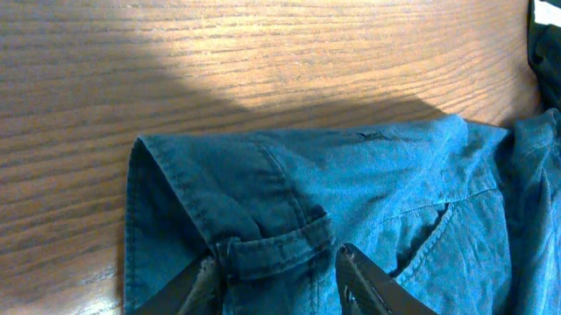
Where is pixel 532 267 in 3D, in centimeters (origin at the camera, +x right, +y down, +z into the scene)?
(17.8, 7.8, 20.1)

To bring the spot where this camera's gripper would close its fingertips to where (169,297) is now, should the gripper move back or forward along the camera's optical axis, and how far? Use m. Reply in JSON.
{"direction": "back", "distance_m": 0.035}

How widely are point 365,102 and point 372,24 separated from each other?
0.216ft

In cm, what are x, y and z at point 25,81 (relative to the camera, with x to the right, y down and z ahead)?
(-9.7, -2.9, 10.7)

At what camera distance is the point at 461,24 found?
295 millimetres

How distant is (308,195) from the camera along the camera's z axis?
110 millimetres

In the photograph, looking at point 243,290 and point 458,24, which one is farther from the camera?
point 458,24

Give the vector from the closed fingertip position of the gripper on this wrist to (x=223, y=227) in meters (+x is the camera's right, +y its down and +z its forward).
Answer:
(-0.018, -0.012, -0.005)

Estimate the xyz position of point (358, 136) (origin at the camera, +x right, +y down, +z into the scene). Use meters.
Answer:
(0.039, -0.011, 0.148)

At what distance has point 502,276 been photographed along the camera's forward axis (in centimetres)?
19.5

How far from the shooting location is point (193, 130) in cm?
13.8

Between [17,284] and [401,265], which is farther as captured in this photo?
[401,265]

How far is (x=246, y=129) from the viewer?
0.499 ft

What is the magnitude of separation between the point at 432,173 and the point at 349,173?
100mm

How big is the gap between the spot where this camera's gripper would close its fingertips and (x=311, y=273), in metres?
0.013

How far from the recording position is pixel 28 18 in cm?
10.9

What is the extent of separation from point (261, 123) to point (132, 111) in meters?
0.064

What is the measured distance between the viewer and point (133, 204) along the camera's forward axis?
116 millimetres

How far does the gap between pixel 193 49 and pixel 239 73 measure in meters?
0.026

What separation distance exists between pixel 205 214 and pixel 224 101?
0.075m

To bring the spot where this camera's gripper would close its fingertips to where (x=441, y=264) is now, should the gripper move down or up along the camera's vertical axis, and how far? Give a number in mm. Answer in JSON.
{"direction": "down", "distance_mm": 29}

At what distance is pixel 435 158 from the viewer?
19.0 centimetres

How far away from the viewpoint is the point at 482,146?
245mm

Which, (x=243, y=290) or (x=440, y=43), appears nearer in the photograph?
(x=243, y=290)

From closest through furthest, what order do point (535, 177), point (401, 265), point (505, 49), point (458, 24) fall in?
point (401, 265)
point (535, 177)
point (458, 24)
point (505, 49)

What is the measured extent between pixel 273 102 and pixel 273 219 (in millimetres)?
84

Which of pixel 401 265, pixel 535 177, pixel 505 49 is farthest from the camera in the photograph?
pixel 505 49
